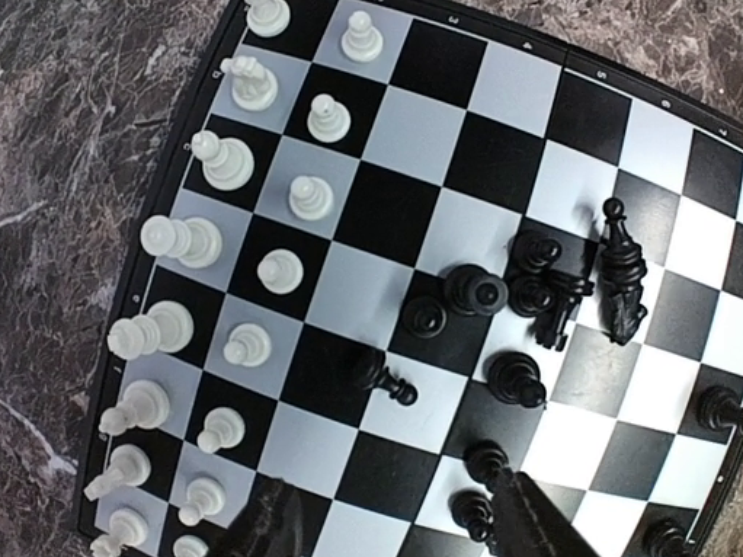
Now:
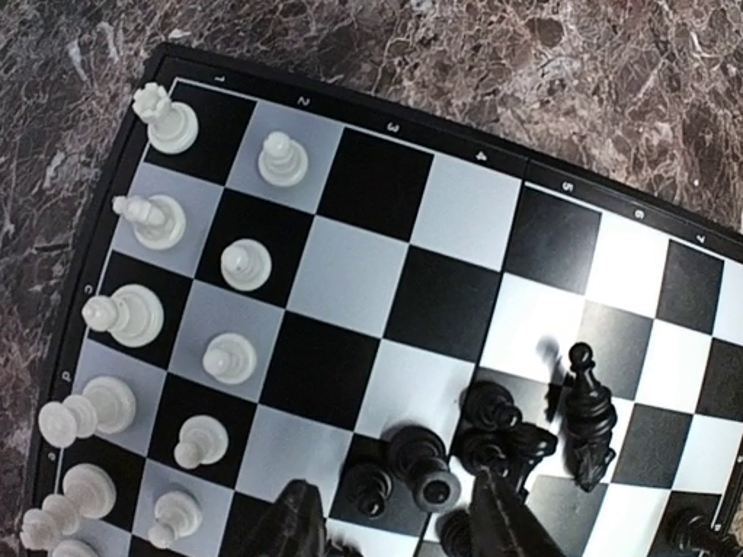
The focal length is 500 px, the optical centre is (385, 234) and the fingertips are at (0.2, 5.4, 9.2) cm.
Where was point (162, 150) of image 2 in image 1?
[258, 33]
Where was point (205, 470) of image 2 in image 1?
[279, 301]
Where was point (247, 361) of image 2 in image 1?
[326, 199]
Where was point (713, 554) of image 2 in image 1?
[740, 424]
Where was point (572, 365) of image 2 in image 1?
[606, 219]
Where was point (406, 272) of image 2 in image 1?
[463, 133]
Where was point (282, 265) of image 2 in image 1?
[359, 123]
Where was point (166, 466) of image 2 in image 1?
[243, 299]
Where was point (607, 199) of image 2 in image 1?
[636, 89]
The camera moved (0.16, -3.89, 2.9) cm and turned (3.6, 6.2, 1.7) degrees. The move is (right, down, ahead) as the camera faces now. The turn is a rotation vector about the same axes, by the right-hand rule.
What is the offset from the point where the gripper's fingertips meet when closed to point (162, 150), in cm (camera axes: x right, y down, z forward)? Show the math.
In image 1: (258, 33)
Lens distortion: too large to triangulate
Estimated depth ≈ 15.4 cm
Right of the camera ≈ -7.5 cm
Down from the camera ≈ -2.8 cm
Offset = (right, down, depth) - fingertips = (-7.5, -2.8, 15.4) - (0.2, 5.4, 9.2) = (-7.7, -8.2, 6.2) cm
Between the fingers? no
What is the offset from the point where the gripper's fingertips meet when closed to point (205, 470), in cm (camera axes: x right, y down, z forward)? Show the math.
In image 1: (279, 301)
Lens distortion: too large to triangulate
Estimated depth ≈ 14.3 cm
Right of the camera ≈ -5.9 cm
Down from the camera ≈ 7.7 cm
Offset = (right, down, depth) - fingertips = (-5.9, 7.7, 14.3) - (0.2, 5.4, 9.2) = (-6.1, 2.3, 5.1) cm
Between the fingers? no
